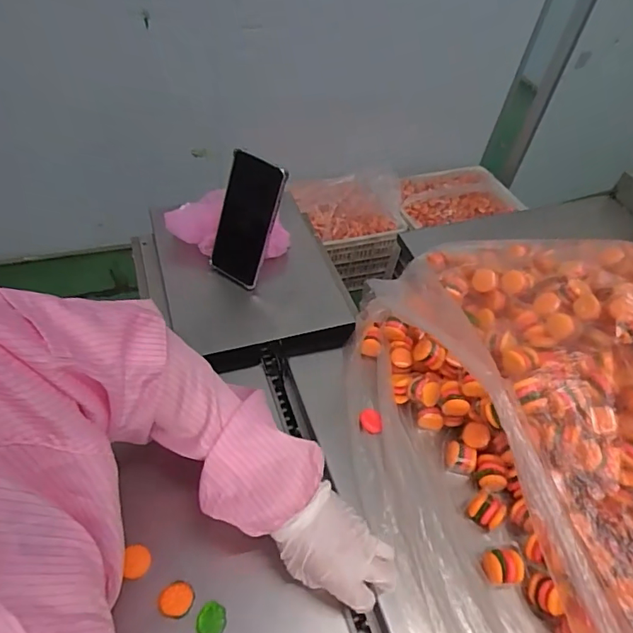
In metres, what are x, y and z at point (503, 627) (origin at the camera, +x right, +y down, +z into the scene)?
(0.169, 0.281, 0.437)

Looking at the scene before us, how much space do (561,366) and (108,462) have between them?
0.42 metres

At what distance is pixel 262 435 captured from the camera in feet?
1.34

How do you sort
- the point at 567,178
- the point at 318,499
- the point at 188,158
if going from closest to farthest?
the point at 318,499, the point at 188,158, the point at 567,178

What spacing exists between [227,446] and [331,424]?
0.652 feet

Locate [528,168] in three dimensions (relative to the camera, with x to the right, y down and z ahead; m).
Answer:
(0.870, -0.611, 1.986)

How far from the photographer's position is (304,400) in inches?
23.94

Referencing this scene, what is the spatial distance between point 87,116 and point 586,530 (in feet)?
6.02

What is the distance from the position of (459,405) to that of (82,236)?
172.4 centimetres

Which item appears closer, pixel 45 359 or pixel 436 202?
pixel 45 359

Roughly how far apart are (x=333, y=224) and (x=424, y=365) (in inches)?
43.97

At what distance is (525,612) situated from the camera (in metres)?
0.45

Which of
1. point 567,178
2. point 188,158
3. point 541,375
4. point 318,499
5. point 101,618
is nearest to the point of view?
point 101,618

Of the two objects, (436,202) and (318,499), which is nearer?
(318,499)

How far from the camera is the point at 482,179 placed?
1951 mm

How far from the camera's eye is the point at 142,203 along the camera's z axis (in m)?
1.87

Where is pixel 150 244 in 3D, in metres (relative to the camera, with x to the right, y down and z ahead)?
(-0.264, -0.115, 0.771)

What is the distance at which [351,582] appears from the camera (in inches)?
15.82

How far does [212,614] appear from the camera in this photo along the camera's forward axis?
42.7 cm

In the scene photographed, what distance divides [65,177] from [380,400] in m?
1.63

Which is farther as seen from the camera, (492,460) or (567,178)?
(567,178)

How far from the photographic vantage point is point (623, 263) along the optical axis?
599mm

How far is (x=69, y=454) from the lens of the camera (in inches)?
12.89
